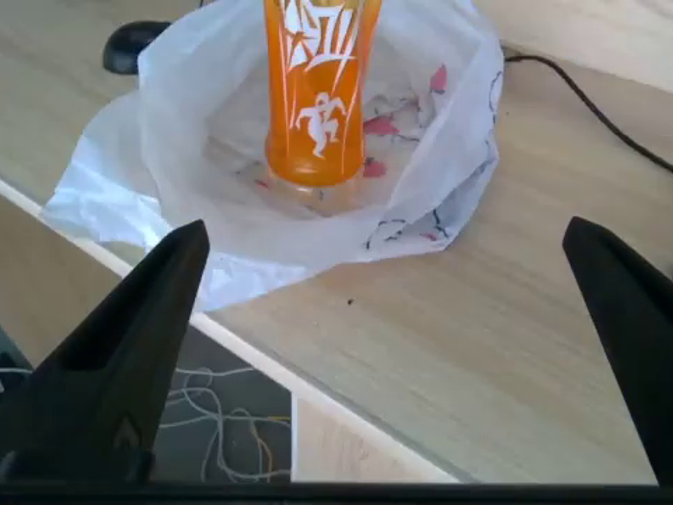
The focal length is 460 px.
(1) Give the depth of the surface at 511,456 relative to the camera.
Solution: 9.1 inches from the camera.
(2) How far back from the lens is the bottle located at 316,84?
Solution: 10.1 inches or so.
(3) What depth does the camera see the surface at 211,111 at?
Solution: Estimated at 14.0 inches.
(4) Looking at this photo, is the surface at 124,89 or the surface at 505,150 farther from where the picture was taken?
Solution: I'd go with the surface at 124,89.
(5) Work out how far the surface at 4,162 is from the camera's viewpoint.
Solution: The depth is 14.5 inches.
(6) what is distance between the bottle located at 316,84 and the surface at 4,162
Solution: I'd say 10.8 inches.
